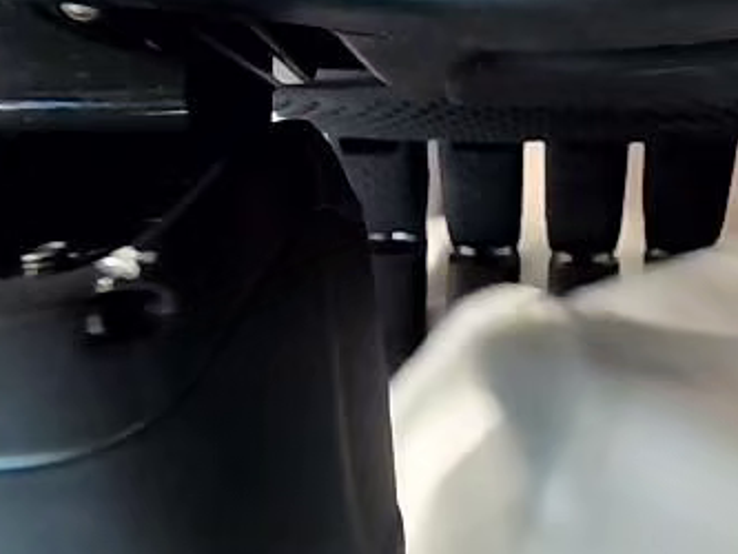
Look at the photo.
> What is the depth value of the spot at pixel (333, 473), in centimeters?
6.4
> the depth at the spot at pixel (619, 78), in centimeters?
6.4
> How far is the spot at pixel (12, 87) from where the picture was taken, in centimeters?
6.4
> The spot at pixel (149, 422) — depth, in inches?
2.0
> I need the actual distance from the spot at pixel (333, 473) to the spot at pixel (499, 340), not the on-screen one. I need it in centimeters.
6.4
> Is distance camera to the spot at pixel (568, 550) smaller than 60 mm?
Nope.
